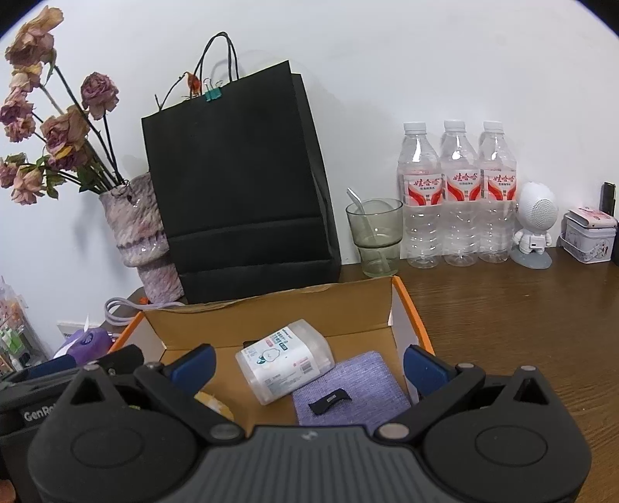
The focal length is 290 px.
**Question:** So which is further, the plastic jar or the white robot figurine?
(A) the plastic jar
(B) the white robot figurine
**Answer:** B

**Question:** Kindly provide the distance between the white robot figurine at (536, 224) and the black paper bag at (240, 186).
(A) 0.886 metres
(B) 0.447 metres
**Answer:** B

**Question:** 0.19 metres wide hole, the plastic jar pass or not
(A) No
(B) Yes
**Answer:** B

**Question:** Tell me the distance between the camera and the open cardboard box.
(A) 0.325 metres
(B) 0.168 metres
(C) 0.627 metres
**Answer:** A

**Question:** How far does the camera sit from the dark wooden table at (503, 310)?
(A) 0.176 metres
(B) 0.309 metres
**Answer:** B

